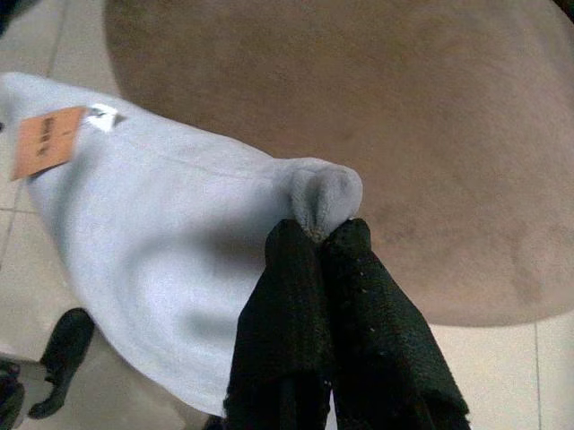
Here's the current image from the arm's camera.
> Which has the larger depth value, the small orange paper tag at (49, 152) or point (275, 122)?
Between the small orange paper tag at (49, 152) and point (275, 122), the object deeper in the scene is point (275, 122).
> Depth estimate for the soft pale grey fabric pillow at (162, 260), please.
From the viewpoint of this photo, the soft pale grey fabric pillow at (162, 260) is 13.6 cm away.
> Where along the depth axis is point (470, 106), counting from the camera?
The depth of point (470, 106) is 43.2 cm.
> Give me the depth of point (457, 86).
In this image, the depth of point (457, 86) is roughly 43.5 cm.
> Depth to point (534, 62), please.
The depth of point (534, 62) is 47.6 cm.
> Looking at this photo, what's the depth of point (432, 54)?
The camera's distance to point (432, 54) comes out to 44.0 cm.
